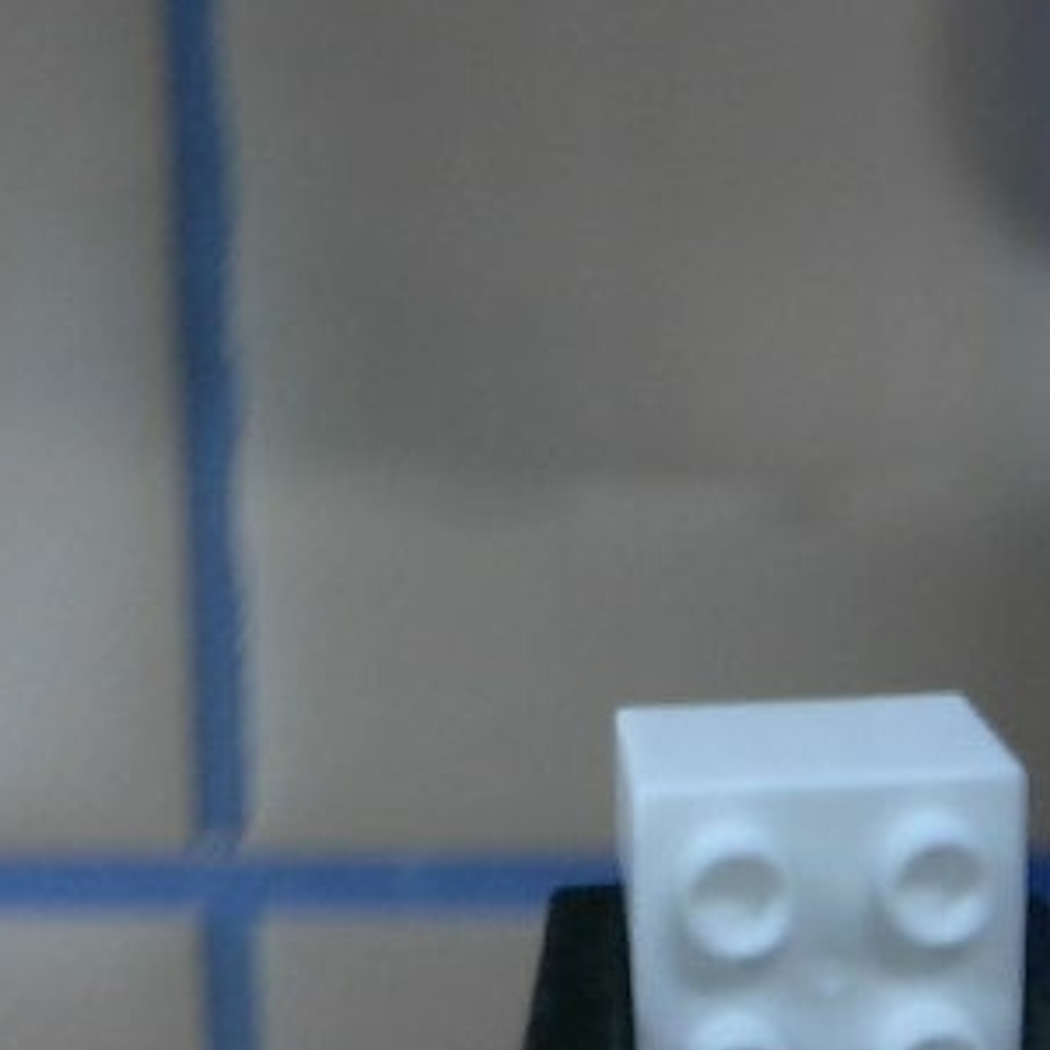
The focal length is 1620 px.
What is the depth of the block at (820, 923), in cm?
13.8
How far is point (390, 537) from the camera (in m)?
0.27
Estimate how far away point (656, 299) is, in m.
0.26
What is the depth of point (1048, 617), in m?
0.26
